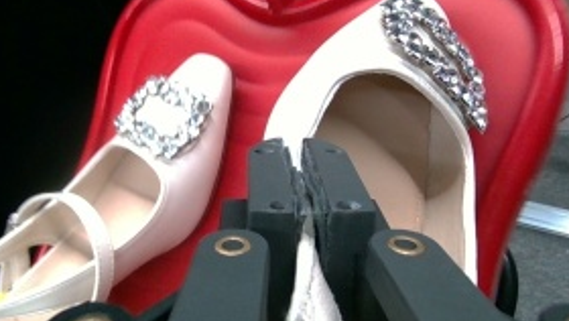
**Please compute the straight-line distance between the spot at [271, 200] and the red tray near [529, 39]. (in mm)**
Somewhere around 166 millimeters.

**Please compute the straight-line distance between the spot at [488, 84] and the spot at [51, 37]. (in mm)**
Somewhere around 1172 millimeters.

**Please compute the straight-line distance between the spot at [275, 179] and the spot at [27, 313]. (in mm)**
Somewhere around 169 millimeters.

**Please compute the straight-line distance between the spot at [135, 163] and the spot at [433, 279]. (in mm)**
Somewhere around 228 millimeters.

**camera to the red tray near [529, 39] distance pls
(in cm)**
Depth: 19.6 centimeters.

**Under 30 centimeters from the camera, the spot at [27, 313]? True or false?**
true

